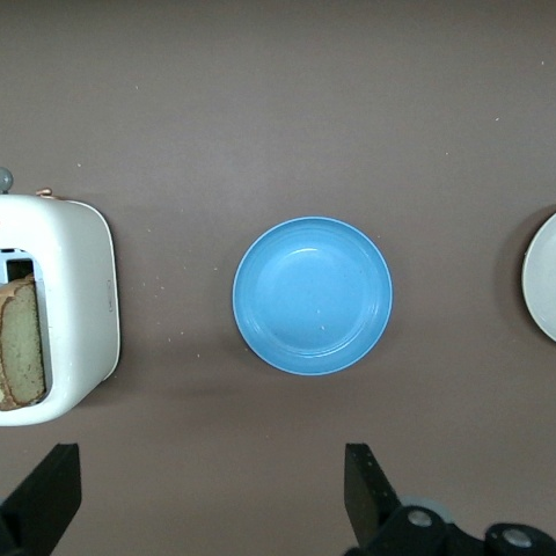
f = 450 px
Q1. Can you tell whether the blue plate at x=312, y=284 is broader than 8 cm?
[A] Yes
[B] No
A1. [A]

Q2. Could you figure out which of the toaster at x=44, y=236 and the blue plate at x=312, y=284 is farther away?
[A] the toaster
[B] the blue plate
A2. [B]

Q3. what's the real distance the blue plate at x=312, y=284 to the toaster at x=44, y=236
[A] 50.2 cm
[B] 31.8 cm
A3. [B]

